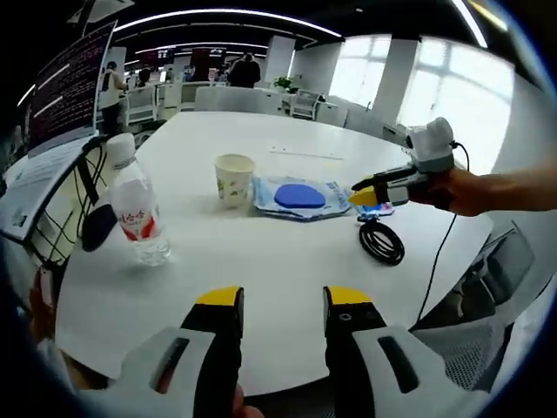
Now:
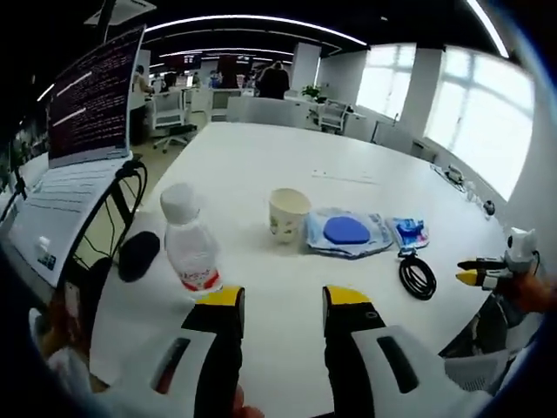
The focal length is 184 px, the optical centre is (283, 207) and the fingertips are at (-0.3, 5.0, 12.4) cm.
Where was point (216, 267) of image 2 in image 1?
[151, 213]
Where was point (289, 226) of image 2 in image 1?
[234, 187]
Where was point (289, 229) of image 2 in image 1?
[234, 190]
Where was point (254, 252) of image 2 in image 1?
[202, 217]
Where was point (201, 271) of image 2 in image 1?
[135, 212]
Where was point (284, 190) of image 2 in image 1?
[231, 155]
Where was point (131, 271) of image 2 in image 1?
[91, 241]
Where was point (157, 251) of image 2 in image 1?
[115, 222]
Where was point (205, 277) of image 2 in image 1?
[141, 222]
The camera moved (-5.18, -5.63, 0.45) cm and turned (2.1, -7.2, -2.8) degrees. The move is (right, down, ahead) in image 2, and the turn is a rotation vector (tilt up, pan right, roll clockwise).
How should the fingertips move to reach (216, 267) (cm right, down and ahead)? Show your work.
In image 1: (151, 213)
Lens distortion: too large to triangulate
Depth ≈ 16.8 cm
Right of the camera ≈ -6.7 cm
Down from the camera ≈ 6.0 cm
From the fingertips = (right, down, depth) - fingertips = (-6.7, 6.0, 16.8) - (-0.3, 5.0, 12.4) = (-6.4, 1.0, 4.4) cm
Is that point where the fingertips would close? no
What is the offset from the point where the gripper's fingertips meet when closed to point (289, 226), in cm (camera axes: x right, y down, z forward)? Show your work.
In image 1: (234, 187)
Lens distortion: small
Without the rotation = (234, 187) rotated by (-2.1, 7.2, 2.8) degrees = (259, 192)
Disparity in y = 192 - 226 = -34 px
Pixels from centre = 192 - 207 = -15 px
Depth = (focal length · move down - pixels from centre · move ahead) / disparity = (184 · (-5.63) - (-15) · 0.45) / (-34) = (-1035.92 - (-6.75)) / (-34) = -1029.17 / (-34) = 30.3 cm
Right of the camera = (x - centre x) · depth / focal length = (289 - 283) · 30.3 / 184 = 1.0 cm
Down from the camera = (y - centre y) · depth / focal length = (226 - 207) · 30.3 / 184 = 3.1 cm
From the fingertips = (right, down, depth) - fingertips = (1.0, 3.1, 30.3) - (-0.3, 5.0, 12.4) = (1.3, -1.9, 17.9) cm
Is that point where the fingertips would close? no
